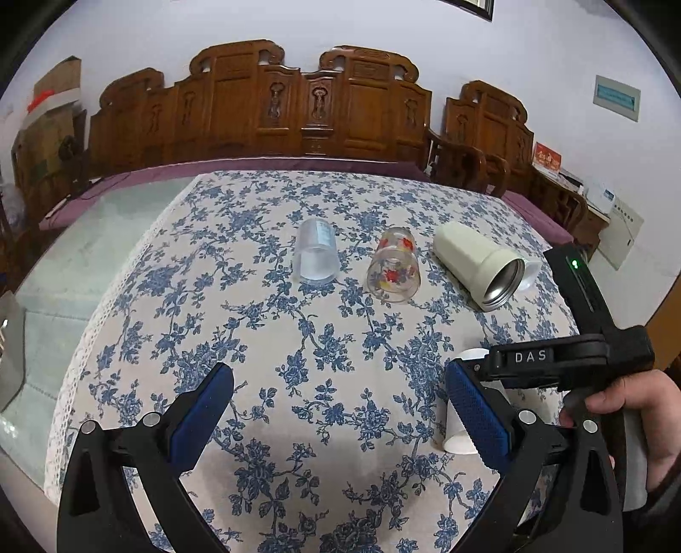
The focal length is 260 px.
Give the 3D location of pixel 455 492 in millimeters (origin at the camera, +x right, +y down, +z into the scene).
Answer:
(101, 177, 160)

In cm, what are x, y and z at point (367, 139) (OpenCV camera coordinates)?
(14.2, -77.2, 118.8)

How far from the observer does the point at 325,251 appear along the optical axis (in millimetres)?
313

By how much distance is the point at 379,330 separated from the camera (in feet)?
0.950

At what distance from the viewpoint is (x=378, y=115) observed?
3.696 feet

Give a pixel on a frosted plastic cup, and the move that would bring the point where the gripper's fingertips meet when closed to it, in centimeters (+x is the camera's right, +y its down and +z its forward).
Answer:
[315,255], offset (-3.1, -7.8, 19.8)

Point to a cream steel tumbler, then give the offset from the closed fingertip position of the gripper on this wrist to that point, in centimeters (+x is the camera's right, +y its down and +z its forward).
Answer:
(476, 264), offset (17.9, -6.8, 17.9)

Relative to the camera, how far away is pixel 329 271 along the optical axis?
1.090ft

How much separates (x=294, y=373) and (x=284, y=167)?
100.4cm

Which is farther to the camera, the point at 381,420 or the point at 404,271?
the point at 404,271

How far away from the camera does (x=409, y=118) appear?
1144 mm

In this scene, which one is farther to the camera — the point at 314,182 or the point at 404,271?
the point at 314,182

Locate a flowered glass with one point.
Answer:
(393, 267)

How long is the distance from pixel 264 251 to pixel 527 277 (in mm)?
447

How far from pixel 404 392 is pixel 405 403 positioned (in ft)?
0.037

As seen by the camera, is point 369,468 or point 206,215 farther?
point 206,215

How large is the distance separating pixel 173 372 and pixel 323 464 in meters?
0.170

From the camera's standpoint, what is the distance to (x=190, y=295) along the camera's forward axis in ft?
0.962

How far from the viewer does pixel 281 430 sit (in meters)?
0.196

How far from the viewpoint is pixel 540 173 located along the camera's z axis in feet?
3.886
